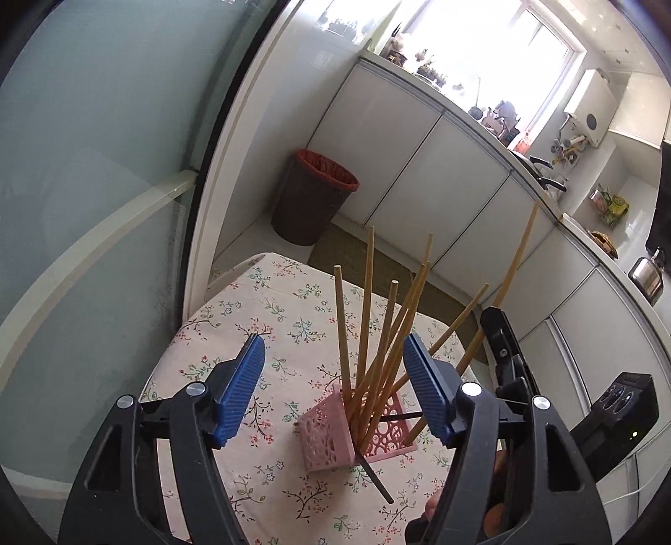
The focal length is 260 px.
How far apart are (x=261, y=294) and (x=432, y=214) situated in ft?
3.068

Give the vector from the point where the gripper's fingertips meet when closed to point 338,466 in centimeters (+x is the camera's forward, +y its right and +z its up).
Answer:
(5.4, 0.2, -13.6)

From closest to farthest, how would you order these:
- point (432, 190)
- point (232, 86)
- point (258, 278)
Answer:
point (232, 86)
point (258, 278)
point (432, 190)

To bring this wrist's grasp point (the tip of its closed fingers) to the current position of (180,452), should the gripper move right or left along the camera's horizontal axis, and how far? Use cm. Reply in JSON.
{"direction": "left", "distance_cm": 4.0}

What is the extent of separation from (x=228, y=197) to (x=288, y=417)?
0.261m

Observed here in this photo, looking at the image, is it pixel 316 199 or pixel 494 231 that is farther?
pixel 494 231

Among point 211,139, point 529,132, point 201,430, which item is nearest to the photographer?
point 201,430

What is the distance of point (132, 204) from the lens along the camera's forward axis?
12.4 cm

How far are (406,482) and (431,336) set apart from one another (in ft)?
1.006

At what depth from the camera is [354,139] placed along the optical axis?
0.956m

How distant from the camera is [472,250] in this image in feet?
3.718

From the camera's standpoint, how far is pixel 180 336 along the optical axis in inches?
10.44

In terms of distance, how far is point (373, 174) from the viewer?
102.8cm

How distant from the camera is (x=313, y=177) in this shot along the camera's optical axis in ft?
2.590

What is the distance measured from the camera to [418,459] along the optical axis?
29.2cm

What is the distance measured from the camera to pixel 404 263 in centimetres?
126.1

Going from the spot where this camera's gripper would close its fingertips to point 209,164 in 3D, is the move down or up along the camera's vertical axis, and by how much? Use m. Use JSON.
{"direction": "up", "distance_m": 0.122}

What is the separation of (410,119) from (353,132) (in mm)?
241

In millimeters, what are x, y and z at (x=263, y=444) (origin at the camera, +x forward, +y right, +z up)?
(227, -77, -181)

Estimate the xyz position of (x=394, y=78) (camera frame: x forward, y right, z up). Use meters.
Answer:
(0.777, 0.230, 0.766)

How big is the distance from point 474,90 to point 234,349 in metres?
1.840

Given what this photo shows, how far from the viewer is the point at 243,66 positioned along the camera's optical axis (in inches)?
4.98

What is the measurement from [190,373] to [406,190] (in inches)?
40.89

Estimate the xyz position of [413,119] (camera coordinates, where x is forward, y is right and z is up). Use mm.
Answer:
(862, 308, 619)

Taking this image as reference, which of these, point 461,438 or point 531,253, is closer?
point 461,438

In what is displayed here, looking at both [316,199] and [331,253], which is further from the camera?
[331,253]

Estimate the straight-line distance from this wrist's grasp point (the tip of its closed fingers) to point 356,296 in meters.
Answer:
0.347
